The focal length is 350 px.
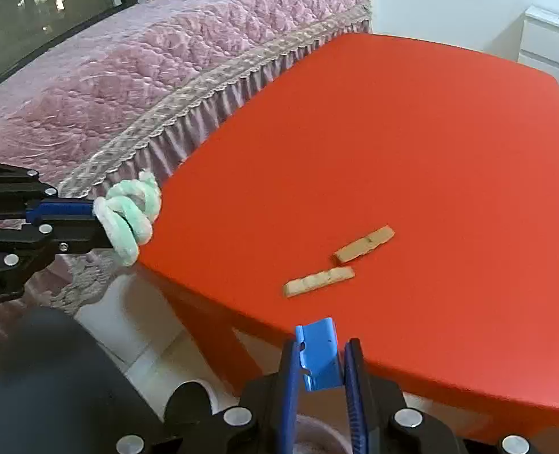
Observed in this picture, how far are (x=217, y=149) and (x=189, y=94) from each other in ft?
0.45

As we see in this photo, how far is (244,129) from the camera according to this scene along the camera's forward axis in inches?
19.13

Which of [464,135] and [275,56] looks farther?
[275,56]

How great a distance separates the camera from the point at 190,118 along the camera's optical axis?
1.793 feet

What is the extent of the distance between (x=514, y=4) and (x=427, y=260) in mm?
1960

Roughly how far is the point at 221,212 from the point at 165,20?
32.8 cm

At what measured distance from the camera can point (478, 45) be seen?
64.04 inches

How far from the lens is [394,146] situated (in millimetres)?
407

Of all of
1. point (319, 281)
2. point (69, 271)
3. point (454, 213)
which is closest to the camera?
point (319, 281)

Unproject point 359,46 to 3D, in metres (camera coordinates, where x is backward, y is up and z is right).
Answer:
(-0.680, 0.397, 0.161)

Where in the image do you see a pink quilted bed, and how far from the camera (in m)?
(148,66), 0.439 m

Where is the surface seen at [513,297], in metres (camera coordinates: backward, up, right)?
(-0.246, -0.056, 0.197)

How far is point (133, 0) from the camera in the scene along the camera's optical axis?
1009 mm

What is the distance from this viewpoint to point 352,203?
0.35 m

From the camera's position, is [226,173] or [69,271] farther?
[69,271]

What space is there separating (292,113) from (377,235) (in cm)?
26.4

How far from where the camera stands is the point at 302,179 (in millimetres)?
387

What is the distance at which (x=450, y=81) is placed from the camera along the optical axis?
1.721 feet
